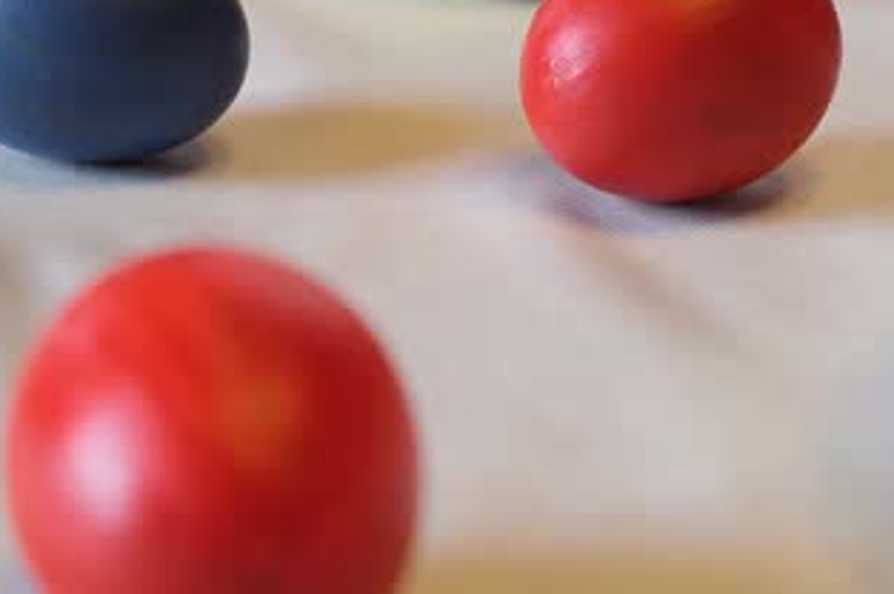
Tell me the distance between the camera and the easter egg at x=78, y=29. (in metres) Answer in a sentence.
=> The easter egg at x=78, y=29 has a depth from the camera of 0.543 metres.
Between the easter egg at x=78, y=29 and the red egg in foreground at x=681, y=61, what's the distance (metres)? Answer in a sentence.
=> The Euclidean distance from the easter egg at x=78, y=29 to the red egg in foreground at x=681, y=61 measures 0.104 metres.
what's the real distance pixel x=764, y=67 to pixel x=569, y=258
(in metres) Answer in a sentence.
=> The distance of pixel x=764, y=67 from pixel x=569, y=258 is about 0.047 metres.
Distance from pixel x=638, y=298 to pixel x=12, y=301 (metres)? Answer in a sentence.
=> The straight-line distance between pixel x=12, y=301 and pixel x=638, y=298 is 0.101 metres.
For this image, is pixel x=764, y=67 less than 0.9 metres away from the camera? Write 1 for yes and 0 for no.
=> 1
